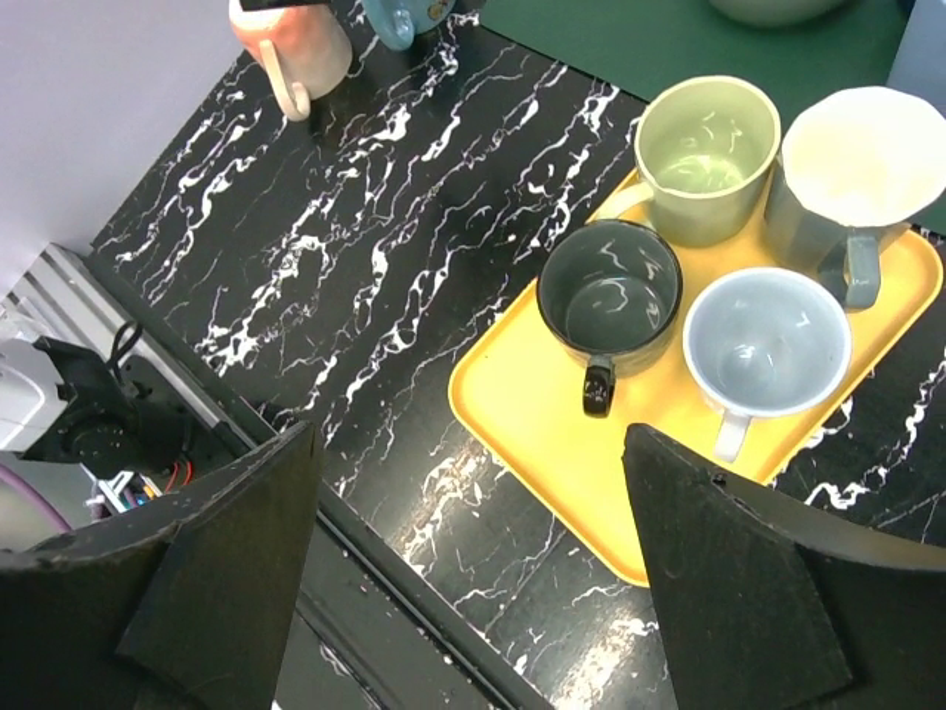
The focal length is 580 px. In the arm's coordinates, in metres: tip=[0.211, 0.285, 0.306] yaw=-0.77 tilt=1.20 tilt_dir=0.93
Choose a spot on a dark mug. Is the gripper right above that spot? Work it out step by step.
Dark mug: pixel (609, 289)
Where the gripper would land: (599, 504)
Gap right in the picture ~ 0.019 m
Gap up in the picture ~ 0.158 m
Picture right, in the arm's axes = (cos(yaw), sin(yaw)) = (cos(-0.77), sin(-0.77)) = (0.718, -0.696)
Picture up, in the arm's axes = (-sin(yaw), cos(yaw)) = (0.696, 0.718)
Move = gap right * picture right + gap up * picture up = 0.019 * (0.718, -0.696) + 0.158 * (0.696, 0.718) = (0.124, 0.100) m
New position = tip + move = (0.211, 0.285) + (0.124, 0.100) = (0.335, 0.385) m
Length of the move = sqrt(0.124**2 + 0.100**2) = 0.159 m
Lined up (within 0.02 m)? 0.159 >= 0.02, so no
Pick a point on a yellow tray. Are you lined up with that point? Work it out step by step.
Yellow tray: pixel (518, 383)
Where the gripper would land: (599, 504)
Gap right in the picture ~ -0.056 m
Gap up in the picture ~ 0.092 m
Picture right, in the arm's axes = (cos(yaw), sin(yaw)) = (cos(-0.77), sin(-0.77)) = (0.718, -0.696)
Picture up, in the arm's axes = (-sin(yaw), cos(yaw)) = (0.696, 0.718)
Move = gap right * picture right + gap up * picture up = -0.056 * (0.718, -0.696) + 0.092 * (0.696, 0.718) = (0.024, 0.105) m
New position = tip + move = (0.211, 0.285) + (0.024, 0.105) = (0.235, 0.390) m
Length of the move = sqrt(0.024**2 + 0.105**2) = 0.108 m
Lined up (within 0.02 m)? 0.108 >= 0.02, so no
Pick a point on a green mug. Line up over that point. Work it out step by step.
Green mug: pixel (707, 136)
Where the gripper would land: (599, 504)
Gap right in the picture ~ 0.098 m
Gap up in the picture ~ 0.244 m
Picture right, in the arm's axes = (cos(yaw), sin(yaw)) = (cos(-0.77), sin(-0.77)) = (0.718, -0.696)
Picture up, in the arm's axes = (-sin(yaw), cos(yaw)) = (0.696, 0.718)
Move = gap right * picture right + gap up * picture up = 0.098 * (0.718, -0.696) + 0.244 * (0.696, 0.718) = (0.240, 0.107) m
New position = tip + move = (0.211, 0.285) + (0.240, 0.107) = (0.451, 0.392) m
Length of the move = sqrt(0.240**2 + 0.107**2) = 0.263 m
Lined up already (within 0.02 m)? 0.263 >= 0.02, so no
